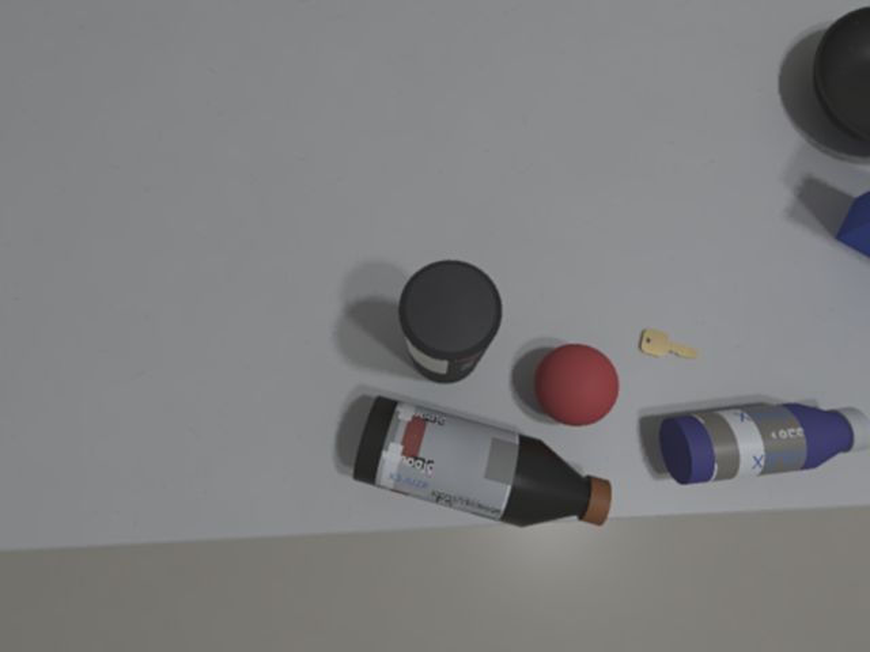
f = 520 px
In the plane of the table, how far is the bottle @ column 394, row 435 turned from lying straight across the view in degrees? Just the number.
15
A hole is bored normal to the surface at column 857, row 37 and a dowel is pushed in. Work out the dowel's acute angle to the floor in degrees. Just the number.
48
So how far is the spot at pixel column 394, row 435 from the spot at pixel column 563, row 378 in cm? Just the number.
11.3
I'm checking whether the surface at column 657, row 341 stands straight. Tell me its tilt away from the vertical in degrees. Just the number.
89
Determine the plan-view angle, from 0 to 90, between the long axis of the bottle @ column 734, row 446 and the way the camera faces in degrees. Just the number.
83
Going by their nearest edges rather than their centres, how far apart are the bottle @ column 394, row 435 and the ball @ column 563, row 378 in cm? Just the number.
1.6
